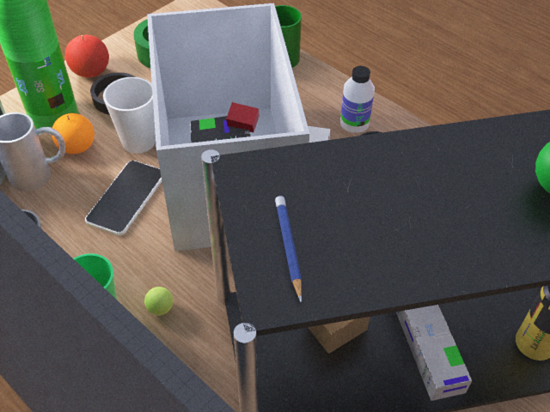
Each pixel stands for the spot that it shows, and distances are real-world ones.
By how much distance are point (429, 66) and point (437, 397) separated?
170.9 cm

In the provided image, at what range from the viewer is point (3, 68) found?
2372 millimetres

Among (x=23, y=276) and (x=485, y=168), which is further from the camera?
(x=485, y=168)

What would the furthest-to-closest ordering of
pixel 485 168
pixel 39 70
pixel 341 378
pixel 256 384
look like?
1. pixel 39 70
2. pixel 341 378
3. pixel 485 168
4. pixel 256 384

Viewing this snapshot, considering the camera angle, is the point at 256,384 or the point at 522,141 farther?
the point at 522,141

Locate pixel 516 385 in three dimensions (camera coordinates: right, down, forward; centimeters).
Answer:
(31.6, 23.6, 90.1)

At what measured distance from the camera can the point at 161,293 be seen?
955 mm

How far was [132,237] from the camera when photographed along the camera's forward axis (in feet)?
3.499

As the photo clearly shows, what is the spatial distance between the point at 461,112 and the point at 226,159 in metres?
1.634

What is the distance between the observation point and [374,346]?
936mm

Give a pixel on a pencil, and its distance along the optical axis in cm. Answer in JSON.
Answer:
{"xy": [289, 245], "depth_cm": 68.0}

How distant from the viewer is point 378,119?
1.241 meters

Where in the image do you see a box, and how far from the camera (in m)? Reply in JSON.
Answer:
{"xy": [435, 352], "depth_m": 0.889}

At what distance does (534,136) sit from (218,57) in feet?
1.824

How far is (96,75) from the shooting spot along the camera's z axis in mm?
1292

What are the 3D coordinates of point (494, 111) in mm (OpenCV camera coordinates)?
(718, -310, 2247)

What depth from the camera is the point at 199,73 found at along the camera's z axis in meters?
1.167

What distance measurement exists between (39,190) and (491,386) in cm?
75.4

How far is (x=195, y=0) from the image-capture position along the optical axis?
4.846 ft
